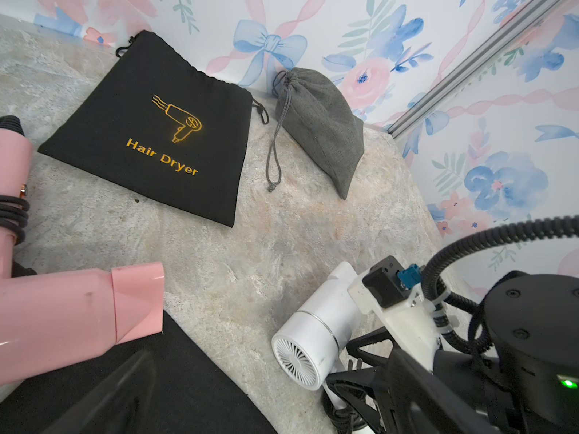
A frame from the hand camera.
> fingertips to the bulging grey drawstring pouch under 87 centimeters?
yes
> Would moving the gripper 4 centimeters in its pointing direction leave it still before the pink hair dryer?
yes
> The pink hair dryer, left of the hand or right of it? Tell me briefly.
I'm going with left.
